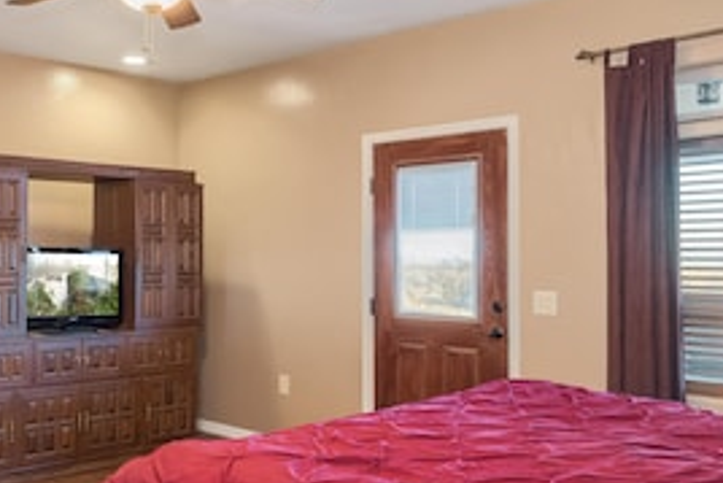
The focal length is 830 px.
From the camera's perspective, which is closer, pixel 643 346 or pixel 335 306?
pixel 643 346

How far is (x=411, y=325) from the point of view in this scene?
5.12 meters

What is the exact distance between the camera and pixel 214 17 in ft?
15.3

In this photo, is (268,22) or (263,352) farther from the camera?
(263,352)

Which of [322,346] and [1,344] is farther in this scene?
[322,346]

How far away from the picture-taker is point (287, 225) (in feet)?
18.9

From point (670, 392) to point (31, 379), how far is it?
3454 millimetres

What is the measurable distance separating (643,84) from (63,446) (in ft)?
12.6

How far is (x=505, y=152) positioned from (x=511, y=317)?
2.92 ft

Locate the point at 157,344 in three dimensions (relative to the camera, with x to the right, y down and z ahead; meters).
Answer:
(-1.41, 0.70, 5.59)

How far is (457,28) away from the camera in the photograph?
497cm

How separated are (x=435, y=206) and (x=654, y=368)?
1485 mm

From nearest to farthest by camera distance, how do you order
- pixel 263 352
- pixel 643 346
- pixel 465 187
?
pixel 643 346
pixel 465 187
pixel 263 352

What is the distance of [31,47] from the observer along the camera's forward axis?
519 centimetres

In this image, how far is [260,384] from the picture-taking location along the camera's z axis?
589 centimetres

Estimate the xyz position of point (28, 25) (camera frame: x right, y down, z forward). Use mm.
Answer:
(-1989, -1295, 4696)

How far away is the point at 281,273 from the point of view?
577 cm

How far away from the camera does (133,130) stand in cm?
613

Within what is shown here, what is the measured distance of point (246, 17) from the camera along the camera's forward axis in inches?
185

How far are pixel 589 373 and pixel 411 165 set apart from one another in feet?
5.02

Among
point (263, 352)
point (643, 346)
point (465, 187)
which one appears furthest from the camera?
point (263, 352)

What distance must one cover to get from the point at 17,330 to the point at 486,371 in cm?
274

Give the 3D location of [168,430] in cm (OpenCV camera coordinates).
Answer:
(-136, 132, 572)
